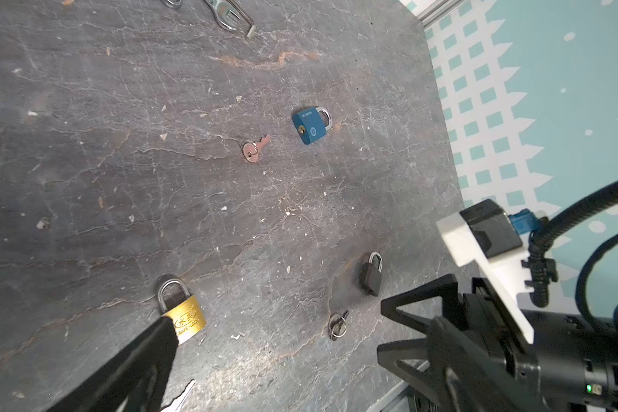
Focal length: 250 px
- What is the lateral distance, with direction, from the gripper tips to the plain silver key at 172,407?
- left by 0.088 m
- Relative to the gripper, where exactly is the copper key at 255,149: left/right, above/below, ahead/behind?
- left by 0.043 m; up by 0.005 m; forward by 0.192 m
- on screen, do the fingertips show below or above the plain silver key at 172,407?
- above
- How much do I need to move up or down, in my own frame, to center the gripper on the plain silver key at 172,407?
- down by 0.120 m
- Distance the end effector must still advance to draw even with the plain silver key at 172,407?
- roughly 0.033 m
